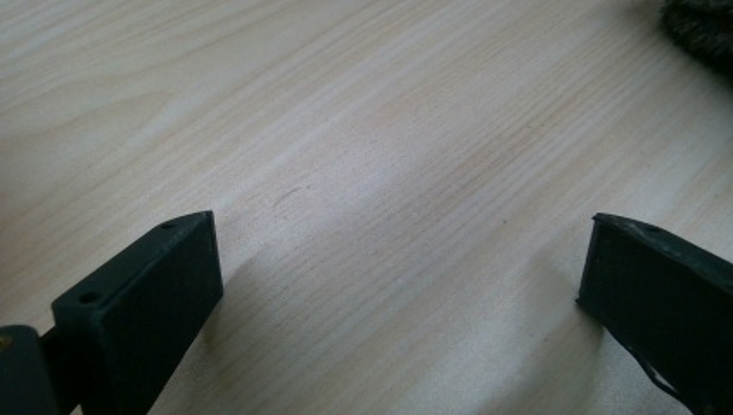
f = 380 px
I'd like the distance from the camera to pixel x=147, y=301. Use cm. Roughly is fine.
6 centimetres

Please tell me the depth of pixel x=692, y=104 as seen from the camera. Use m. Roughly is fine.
0.13 metres

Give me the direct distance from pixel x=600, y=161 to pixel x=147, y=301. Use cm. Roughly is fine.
13 centimetres

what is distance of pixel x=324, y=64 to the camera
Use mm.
135 millimetres

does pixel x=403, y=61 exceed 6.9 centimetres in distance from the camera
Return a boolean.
true

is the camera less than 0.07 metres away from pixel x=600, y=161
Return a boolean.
false

